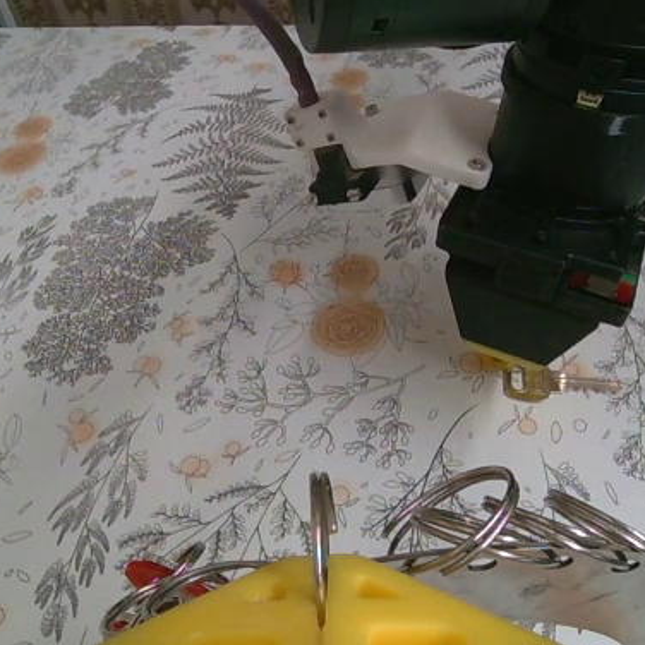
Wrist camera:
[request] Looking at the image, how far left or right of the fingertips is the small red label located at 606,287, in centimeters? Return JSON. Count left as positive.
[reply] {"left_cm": -9.4}
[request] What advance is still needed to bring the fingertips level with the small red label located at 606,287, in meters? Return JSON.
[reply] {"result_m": 0.132}
